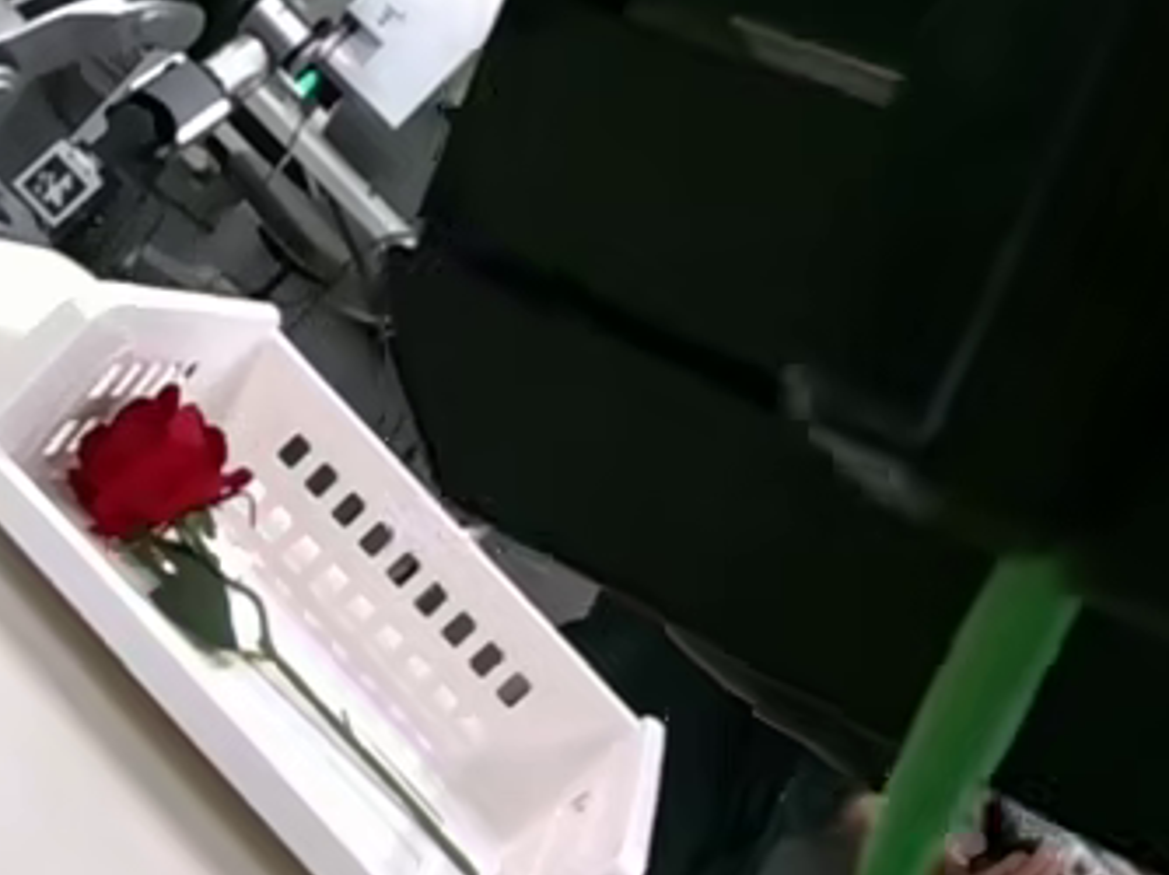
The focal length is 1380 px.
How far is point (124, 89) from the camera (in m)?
2.027
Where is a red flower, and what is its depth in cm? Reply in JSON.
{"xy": [162, 460], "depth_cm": 69.3}
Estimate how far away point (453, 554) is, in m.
0.848
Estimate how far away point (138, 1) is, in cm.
209.5
